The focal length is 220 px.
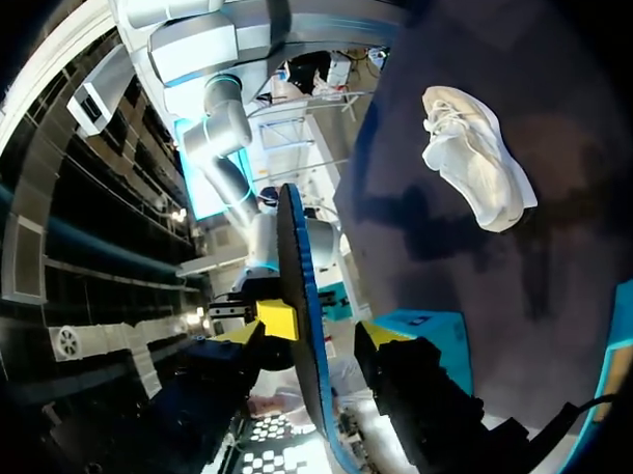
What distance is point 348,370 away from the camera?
50.42 inches

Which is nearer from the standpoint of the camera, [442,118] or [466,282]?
[442,118]

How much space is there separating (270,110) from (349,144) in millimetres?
1496

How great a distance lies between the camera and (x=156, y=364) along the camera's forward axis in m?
3.789

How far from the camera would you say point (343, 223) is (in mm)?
1149

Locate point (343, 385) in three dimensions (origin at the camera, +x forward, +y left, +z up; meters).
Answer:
(1.207, -0.188, -0.982)

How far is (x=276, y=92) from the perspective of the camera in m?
2.567

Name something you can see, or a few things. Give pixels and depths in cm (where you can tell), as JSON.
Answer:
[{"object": "sneaker", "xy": [474, 157], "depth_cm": 28.9}, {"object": "insole", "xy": [294, 275]}]

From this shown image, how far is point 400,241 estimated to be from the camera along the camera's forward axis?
668 mm

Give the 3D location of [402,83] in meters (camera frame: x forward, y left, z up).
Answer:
(0.414, -0.213, 0.379)

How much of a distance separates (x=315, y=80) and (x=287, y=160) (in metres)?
2.007

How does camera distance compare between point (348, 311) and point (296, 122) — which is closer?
point (348, 311)

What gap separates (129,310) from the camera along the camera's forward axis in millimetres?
3530

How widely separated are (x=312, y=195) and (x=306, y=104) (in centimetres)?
167.5

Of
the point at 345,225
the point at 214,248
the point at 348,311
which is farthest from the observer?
the point at 214,248

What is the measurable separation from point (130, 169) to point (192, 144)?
5.662 metres

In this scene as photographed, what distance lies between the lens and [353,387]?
3.918 feet

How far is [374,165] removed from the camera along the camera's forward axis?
69.8 cm
